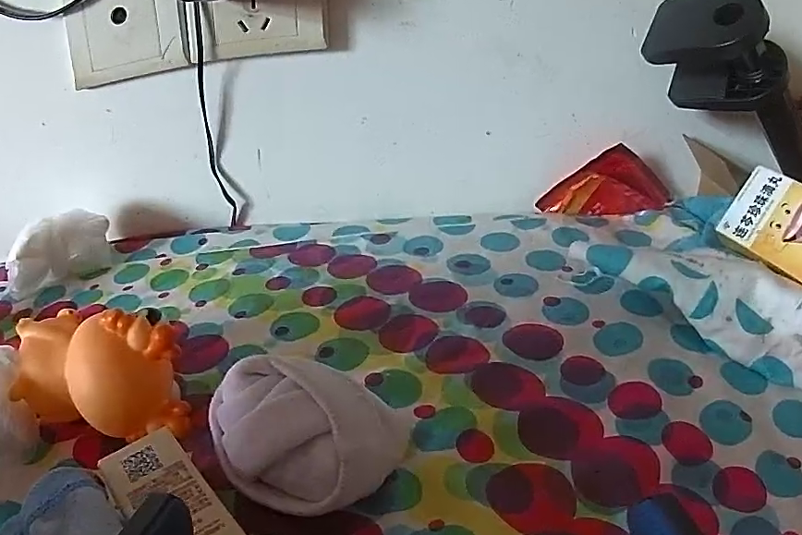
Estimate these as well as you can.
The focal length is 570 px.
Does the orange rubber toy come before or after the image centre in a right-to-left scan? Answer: after
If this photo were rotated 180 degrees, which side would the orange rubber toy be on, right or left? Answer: right
